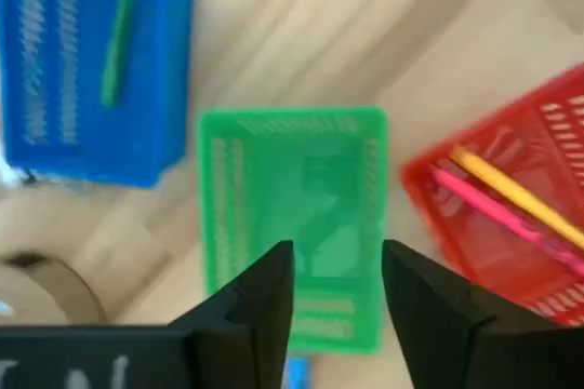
Operator: Sideways, where's the pink marker located at (494, 210) compared to the fingertips?
Robot: Estimate: 11.1 centimeters to the right.
Operator: Looking at the wrist camera feed, what's the up/down separation between the green marker located at (113, 76) and the gripper's pointing line?
Robot: Approximately 5.2 centimeters up.
Operator: Which direction and how far sideways to align the fingertips with the green marker located at (113, 76)?
Robot: About 16.0 centimeters to the left, I think.
Operator: Could you work out how far sideways the hand must move to line up with the blue basket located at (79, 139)?
Robot: For the blue basket: 19.4 centimeters to the left.
